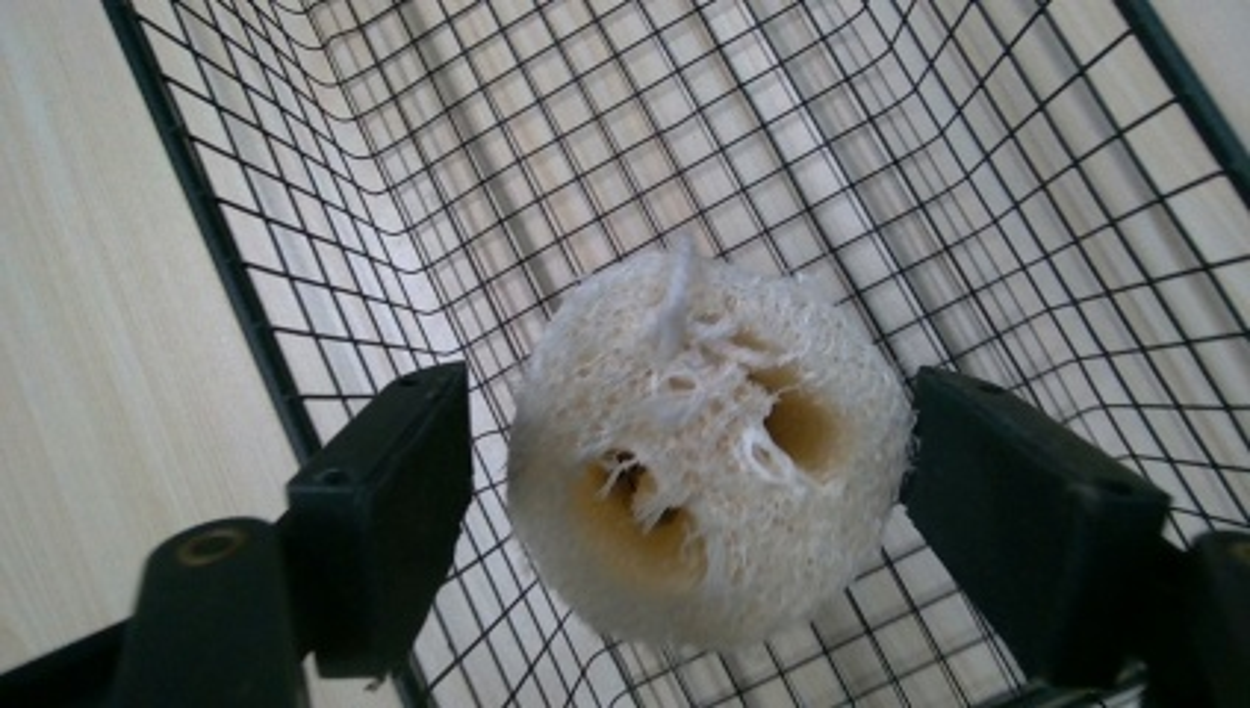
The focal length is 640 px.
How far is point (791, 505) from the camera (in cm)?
7.9
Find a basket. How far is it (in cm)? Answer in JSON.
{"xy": [773, 125], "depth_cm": 17.6}
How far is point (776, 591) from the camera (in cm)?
8.1
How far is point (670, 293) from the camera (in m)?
0.08
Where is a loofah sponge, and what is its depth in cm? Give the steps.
Position in the image: (714, 420)
Opposite edges: (520, 396), (884, 518)
Size in the image = √((884 - 520)² + (518 - 396)²) = 384 px
True size ≈ 4.9 cm
Depth = focal length · true size / size in the image = 640 · 4.9 / 384 = 8.2 cm
